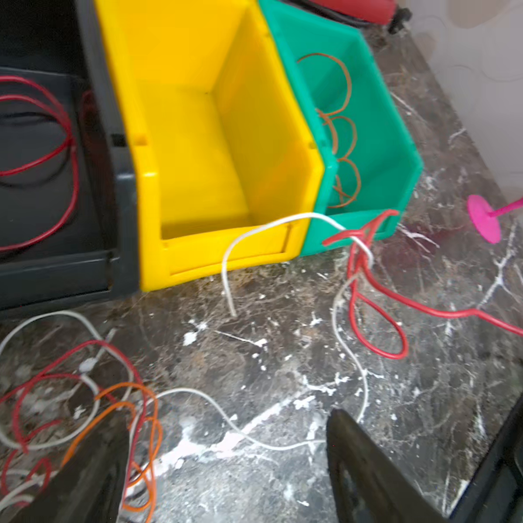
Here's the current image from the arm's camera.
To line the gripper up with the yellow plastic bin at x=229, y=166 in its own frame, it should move 0.2cm right and 4.1cm up.
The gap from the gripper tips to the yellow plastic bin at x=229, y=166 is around 20.7cm.
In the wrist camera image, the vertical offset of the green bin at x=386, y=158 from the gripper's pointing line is 4.6cm up.
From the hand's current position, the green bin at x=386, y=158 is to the right.
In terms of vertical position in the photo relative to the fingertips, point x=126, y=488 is further down.
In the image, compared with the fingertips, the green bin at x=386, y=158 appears higher.
